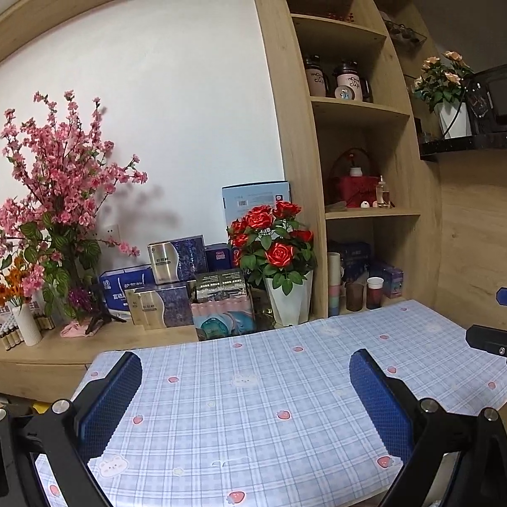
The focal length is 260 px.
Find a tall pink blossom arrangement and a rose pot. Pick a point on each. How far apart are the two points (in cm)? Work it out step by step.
Tall pink blossom arrangement: at (72, 178), depth ~ 73.2 cm
Rose pot: at (290, 309), depth ~ 85.5 cm
Difference across the image ~ 90.8 cm
Depth difference = 85.5 - 73.2 = 12.3 cm
Straight-line distance = sqrt(difference across the image**2 + depth difference**2) = sqrt(90.8**2 + 12.3**2) = 91.6 cm
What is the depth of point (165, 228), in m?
1.083
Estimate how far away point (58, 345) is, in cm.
89.0
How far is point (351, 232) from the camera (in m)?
1.115
